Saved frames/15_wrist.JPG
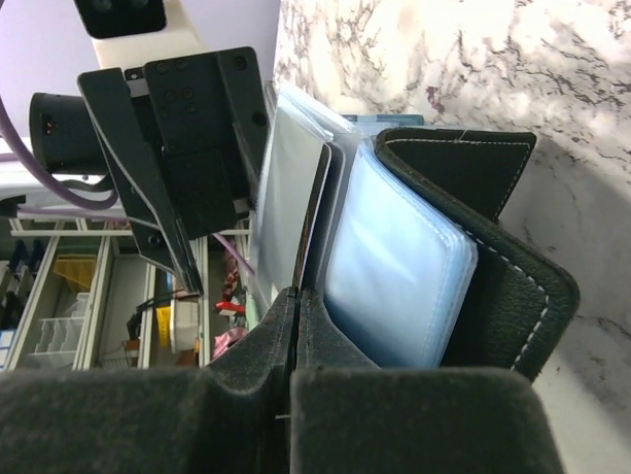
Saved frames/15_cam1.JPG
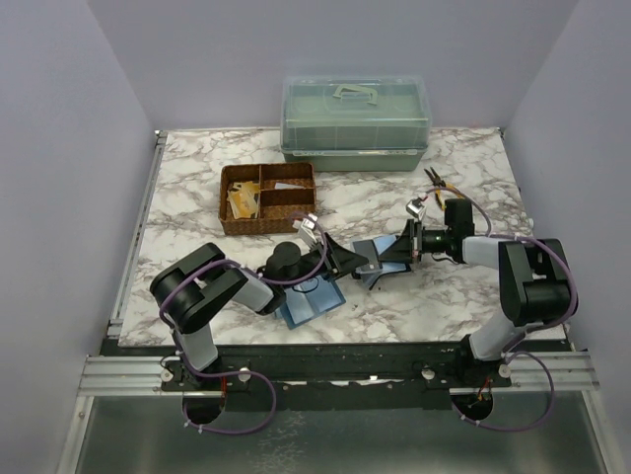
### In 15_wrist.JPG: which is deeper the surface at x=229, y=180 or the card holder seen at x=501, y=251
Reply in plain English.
My answer is the surface at x=229, y=180.

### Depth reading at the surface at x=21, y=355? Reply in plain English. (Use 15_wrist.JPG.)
It's about 207.6 cm away.

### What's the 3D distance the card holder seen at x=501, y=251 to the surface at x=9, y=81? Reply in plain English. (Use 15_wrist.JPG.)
Looks like 85.9 cm.

